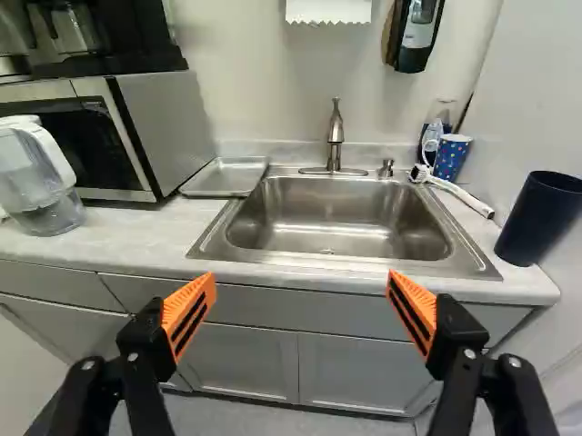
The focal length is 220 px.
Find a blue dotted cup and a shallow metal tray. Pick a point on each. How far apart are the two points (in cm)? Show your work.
Blue dotted cup: at (452, 157), depth ≈ 67.0 cm
Shallow metal tray: at (225, 177), depth ≈ 77.4 cm
Difference in the image plane ≈ 74.2 cm
Depth difference = 77.4 - 67.0 = 10.4 cm
Total distance = sqrt(difference in the image plane^2 + depth difference^2) = sqrt(74.2^2 + 10.4^2) = 74.9 cm
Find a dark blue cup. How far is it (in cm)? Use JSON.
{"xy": [541, 219], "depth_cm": 35.9}
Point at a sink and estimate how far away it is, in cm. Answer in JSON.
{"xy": [338, 219], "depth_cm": 84.9}
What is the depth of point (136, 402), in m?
0.08
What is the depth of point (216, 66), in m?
0.75
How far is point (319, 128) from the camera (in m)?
0.84
